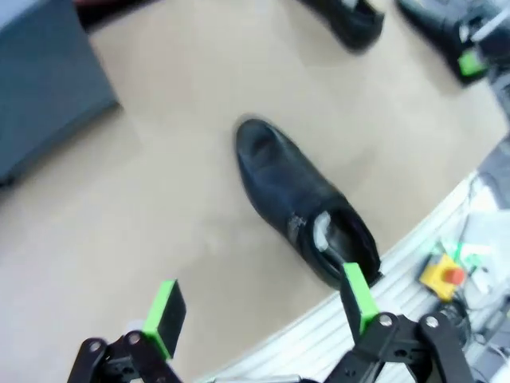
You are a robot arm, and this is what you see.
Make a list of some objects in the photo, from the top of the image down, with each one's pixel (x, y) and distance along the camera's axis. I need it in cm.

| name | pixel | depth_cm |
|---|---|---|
| black leather shoe | [448, 26] | 41.9 |
| black leather shoe | [358, 27] | 39.6 |
| dark gray box | [52, 81] | 30.5 |
| black leather shoe | [281, 184] | 34.3 |

